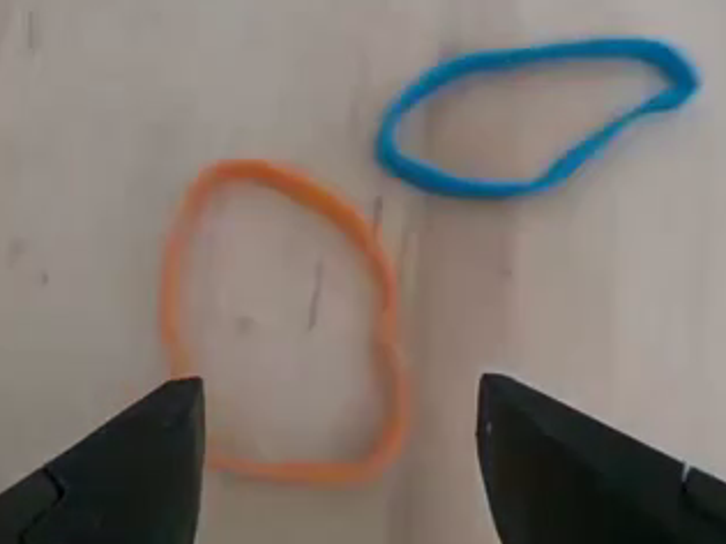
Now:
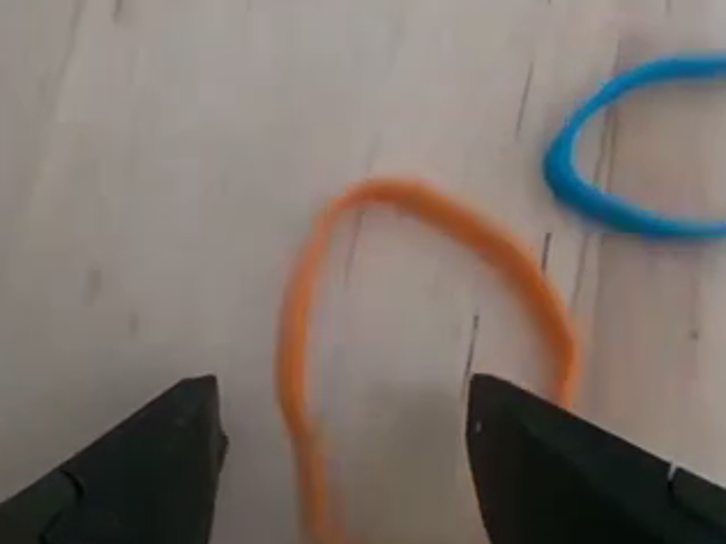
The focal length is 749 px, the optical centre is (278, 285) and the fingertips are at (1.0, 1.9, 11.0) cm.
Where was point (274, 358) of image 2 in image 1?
[157, 304]
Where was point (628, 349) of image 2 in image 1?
[447, 285]
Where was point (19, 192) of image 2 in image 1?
out of view
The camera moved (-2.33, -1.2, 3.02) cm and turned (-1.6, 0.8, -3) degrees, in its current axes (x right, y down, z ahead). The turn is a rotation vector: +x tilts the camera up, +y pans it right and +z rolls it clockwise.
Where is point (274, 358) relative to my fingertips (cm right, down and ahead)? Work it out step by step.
Match in image 1: (157, 304)
Lens distortion: small
Without the rotation = (157, 304) rotated by (1.6, -0.8, 3) degrees = (146, 276)
Parallax in x = 146 - 274 = -128 px
Pixels from centre = 146 - 278 = -132 px
Depth = (focal length * move right - pixels from centre * move ahead) / parallax = (749 * (-2.33) - (-132) * 3.02) / (-128) = (-1745.17 - (-398.64)) / (-128) = -1346.53 / (-128) = 10.5 cm
Right of the camera = (x - centre x) * depth / focal length = (274 - 278) * 10.5 / 749 = -0.1 cm
Down from the camera = (y - centre y) * depth / focal length = (358 - 285) * 10.5 / 749 = 1.0 cm
From the fingertips = (right, down, depth) - fingertips = (-0.1, 1.0, 10.5) - (1.0, 1.9, 11.0) = (-1.1, -0.9, -0.5) cm
If I closed now, would that point be between the fingertips? yes
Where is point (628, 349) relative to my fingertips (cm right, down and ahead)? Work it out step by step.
Match in image 1: (447, 285)
Lens distortion: small
Without the rotation = (447, 285) rotated by (1.6, -0.8, 3) degrees = (436, 273)
Parallax in x = 436 - 628 = -192 px
Pixels from centre = 436 - 278 = 158 px
Depth = (focal length * move right - pixels from centre * move ahead) / parallax = (749 * (-2.33) - 158 * 3.02) / (-192) = (-1745.17 - 477.16) / (-192) = -2222.33 / (-192) = 11.6 cm
Right of the camera = (x - centre x) * depth / focal length = (628 - 278) * 11.6 / 749 = 5.4 cm
Down from the camera = (y - centre y) * depth / focal length = (349 - 285) * 11.6 / 749 = 1.0 cm
From the fingertips = (right, down, depth) - fingertips = (5.4, 1.0, 11.6) - (1.0, 1.9, 11.0) = (4.4, -0.9, 0.6) cm
If I closed now, would that point be between the fingertips? maybe
